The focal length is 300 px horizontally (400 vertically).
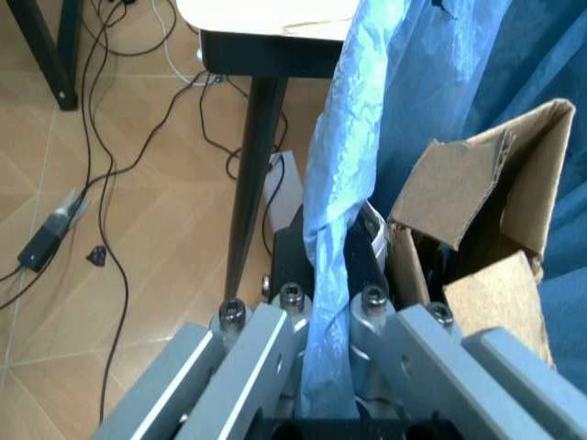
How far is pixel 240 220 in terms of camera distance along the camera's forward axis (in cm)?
51.6

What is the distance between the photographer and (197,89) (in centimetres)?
109.0

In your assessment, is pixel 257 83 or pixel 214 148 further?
pixel 214 148

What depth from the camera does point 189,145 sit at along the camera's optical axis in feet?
3.29

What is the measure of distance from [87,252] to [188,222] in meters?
0.28

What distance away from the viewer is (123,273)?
0.83m

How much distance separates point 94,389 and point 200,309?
28.2cm

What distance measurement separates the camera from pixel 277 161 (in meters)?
1.07

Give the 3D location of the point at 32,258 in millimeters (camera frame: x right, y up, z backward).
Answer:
(-687, -70, -779)

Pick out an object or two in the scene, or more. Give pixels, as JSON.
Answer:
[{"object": "blue bag liner", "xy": [334, 229]}]

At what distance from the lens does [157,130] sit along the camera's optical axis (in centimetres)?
100.5

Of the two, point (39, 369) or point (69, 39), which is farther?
point (69, 39)

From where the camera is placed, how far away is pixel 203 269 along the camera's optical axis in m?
0.87

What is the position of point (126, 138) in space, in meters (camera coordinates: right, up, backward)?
(-0.550, 0.211, -0.980)

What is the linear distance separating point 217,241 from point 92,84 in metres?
0.65

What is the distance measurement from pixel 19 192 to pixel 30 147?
0.409ft

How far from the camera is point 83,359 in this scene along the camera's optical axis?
742 mm
